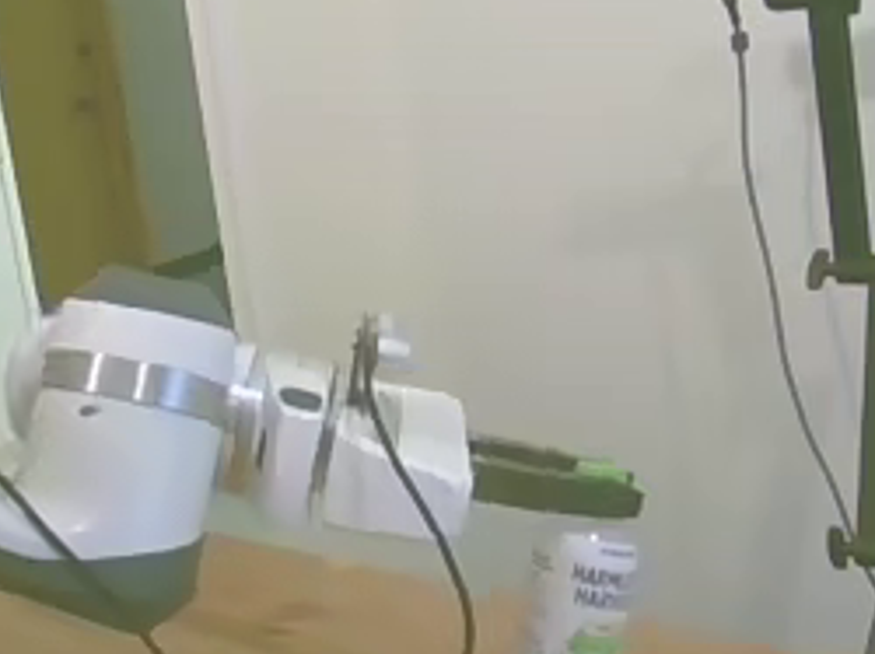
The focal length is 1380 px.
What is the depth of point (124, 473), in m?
0.65
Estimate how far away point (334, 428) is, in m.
0.70
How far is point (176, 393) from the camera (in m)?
0.66
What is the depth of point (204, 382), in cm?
67.5
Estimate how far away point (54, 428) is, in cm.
66.5
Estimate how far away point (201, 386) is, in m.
0.67
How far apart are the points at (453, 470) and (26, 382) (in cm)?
23.5
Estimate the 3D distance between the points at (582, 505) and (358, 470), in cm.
14.5
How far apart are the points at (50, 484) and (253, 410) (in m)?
0.13
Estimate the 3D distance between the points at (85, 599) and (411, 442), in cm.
19.5
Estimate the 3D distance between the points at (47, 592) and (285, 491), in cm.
13.5
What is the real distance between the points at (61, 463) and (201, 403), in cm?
7.3
